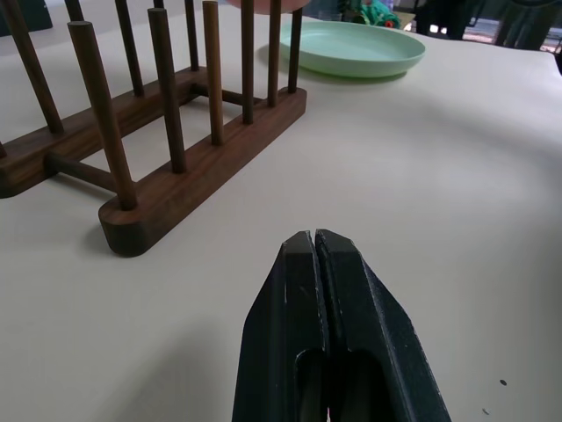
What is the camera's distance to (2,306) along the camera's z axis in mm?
139

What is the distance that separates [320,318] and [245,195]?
0.153 m

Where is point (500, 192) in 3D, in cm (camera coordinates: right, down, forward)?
(14.7, -1.4, 22.7)

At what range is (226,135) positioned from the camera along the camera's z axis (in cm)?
23.1

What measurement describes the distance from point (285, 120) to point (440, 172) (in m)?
0.124

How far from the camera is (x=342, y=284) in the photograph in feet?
0.235

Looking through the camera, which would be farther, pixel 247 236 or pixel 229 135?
pixel 229 135

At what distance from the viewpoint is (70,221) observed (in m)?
0.183

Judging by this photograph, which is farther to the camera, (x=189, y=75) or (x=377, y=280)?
(x=189, y=75)

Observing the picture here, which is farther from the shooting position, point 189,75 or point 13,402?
point 189,75

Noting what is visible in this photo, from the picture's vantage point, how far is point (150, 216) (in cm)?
16.9

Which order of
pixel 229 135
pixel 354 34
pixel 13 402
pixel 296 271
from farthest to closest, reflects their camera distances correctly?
pixel 354 34
pixel 229 135
pixel 13 402
pixel 296 271

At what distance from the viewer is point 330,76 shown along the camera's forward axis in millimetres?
394

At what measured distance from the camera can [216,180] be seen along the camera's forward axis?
8.34 inches

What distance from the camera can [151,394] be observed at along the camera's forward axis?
11.7 centimetres

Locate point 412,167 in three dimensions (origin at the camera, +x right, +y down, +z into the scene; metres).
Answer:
(0.094, -0.032, 0.246)

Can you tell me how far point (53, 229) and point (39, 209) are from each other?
22 mm

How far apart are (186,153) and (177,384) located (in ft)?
0.441

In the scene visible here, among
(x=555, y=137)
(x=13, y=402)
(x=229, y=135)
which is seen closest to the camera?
(x=13, y=402)

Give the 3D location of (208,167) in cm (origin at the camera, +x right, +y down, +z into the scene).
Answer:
(-4.2, -2.6, 20.3)

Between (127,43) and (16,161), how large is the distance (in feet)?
0.398

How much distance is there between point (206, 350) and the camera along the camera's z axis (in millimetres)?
130

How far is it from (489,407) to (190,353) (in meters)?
0.108
